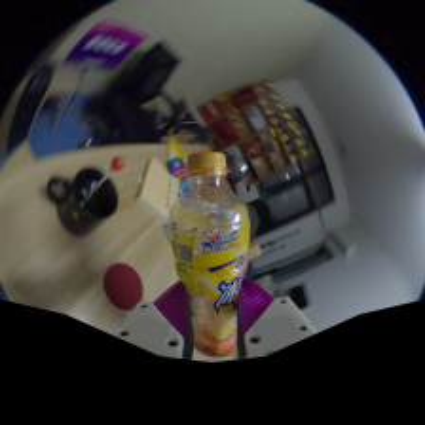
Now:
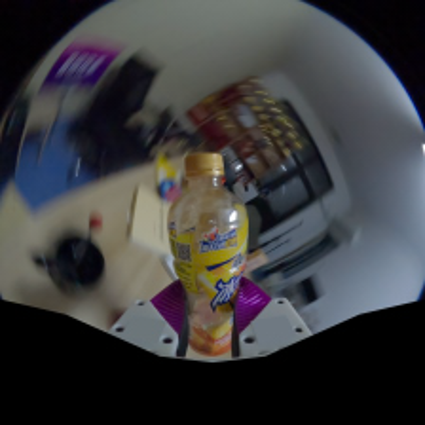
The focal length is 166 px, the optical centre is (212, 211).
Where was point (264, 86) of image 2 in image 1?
[278, 91]
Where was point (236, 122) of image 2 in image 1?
[247, 123]
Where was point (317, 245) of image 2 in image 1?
[311, 255]
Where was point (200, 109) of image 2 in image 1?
[213, 105]
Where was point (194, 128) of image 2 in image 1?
[205, 123]
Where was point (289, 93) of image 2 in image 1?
[302, 102]
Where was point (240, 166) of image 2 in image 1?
[244, 166]
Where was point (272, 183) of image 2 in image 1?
[274, 187]
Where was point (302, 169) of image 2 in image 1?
[305, 178]
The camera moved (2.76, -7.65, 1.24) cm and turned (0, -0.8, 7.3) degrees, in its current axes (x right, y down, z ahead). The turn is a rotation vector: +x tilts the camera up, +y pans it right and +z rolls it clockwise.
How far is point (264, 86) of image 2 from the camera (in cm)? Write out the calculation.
In image 1: (278, 91)
Lens distortion: too large to triangulate
Depth ≈ 252.7 cm
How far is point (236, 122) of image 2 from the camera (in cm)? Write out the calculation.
In image 1: (247, 123)
Lens distortion: too large to triangulate
Depth ≈ 272.7 cm
